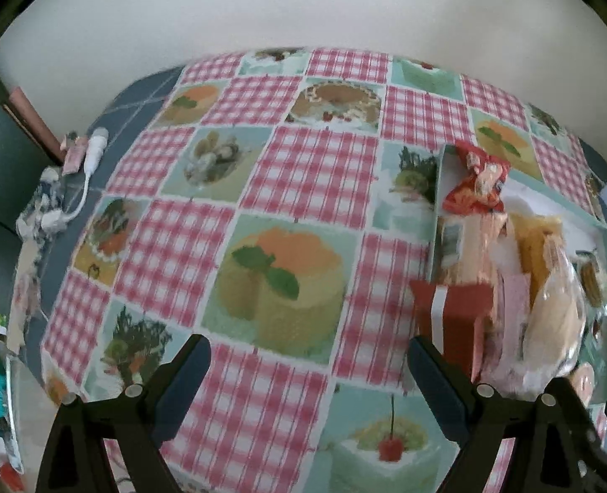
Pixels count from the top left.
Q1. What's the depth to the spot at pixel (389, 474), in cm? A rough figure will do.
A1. The range from the camera to the spot at pixel (389, 474) is 13 centimeters.

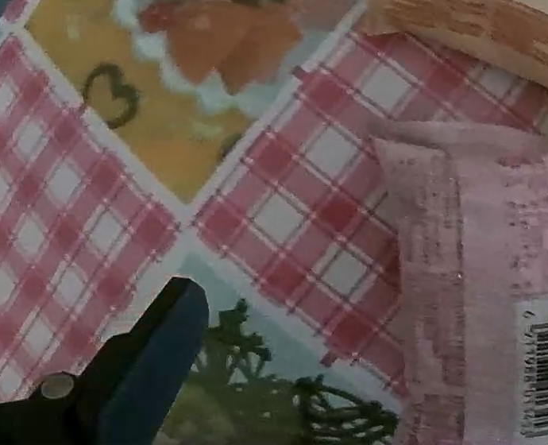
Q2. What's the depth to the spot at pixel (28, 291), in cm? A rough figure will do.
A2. The range from the camera to the spot at pixel (28, 291) is 17 centimeters.

